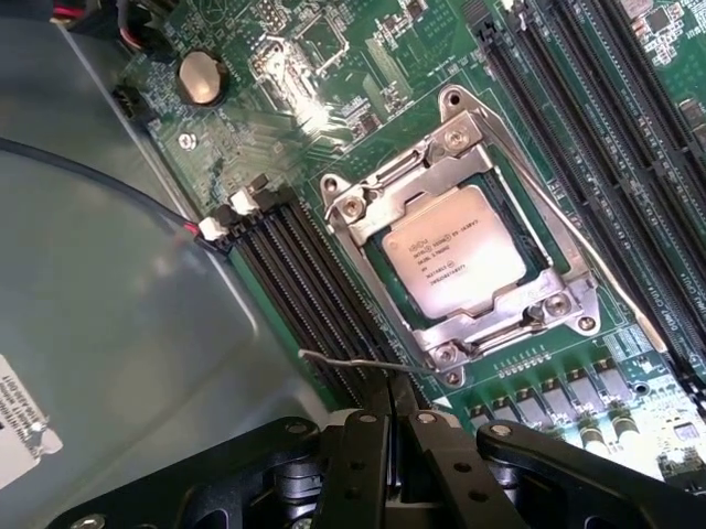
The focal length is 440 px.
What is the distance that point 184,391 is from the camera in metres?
0.154

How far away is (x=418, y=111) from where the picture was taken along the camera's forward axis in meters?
0.158

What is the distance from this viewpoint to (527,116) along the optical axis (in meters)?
0.144

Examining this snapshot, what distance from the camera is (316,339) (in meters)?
0.200

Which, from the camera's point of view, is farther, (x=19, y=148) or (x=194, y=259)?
(x=194, y=259)

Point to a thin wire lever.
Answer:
(355, 362)

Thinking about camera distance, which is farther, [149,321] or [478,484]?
[149,321]

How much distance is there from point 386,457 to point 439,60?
13.0 centimetres

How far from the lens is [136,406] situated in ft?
0.450

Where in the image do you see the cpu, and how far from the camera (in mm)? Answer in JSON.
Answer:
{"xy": [463, 248], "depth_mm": 159}

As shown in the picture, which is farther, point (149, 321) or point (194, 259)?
point (194, 259)

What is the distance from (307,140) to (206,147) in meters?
0.049

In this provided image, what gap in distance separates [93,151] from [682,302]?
225 millimetres

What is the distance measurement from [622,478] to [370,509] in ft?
0.162

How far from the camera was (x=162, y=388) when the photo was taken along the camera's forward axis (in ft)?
0.485

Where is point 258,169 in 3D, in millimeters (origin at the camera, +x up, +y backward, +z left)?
(43, -186, 40)

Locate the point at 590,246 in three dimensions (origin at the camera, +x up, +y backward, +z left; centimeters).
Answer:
(0.8, -15.0, -8.3)

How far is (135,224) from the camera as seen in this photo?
0.172 m

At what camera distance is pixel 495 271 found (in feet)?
0.517
